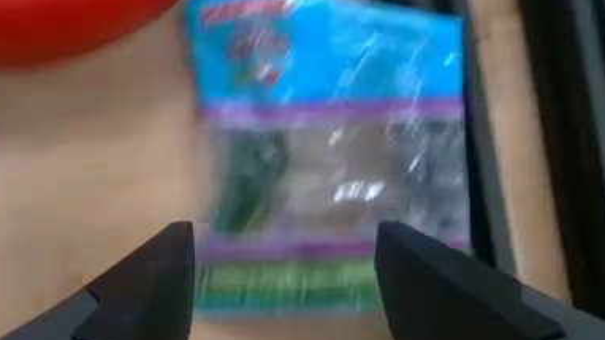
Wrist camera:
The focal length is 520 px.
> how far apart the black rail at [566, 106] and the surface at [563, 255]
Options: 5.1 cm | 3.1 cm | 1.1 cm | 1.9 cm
5.1 cm
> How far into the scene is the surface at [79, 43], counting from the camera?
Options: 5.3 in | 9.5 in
5.3 in
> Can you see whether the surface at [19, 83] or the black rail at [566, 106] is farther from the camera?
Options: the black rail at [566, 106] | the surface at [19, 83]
the black rail at [566, 106]
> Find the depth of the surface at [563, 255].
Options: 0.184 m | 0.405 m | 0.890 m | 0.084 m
0.184 m
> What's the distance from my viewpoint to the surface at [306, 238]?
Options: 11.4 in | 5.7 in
5.7 in
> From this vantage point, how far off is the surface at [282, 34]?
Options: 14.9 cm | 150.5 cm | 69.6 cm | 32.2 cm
14.9 cm
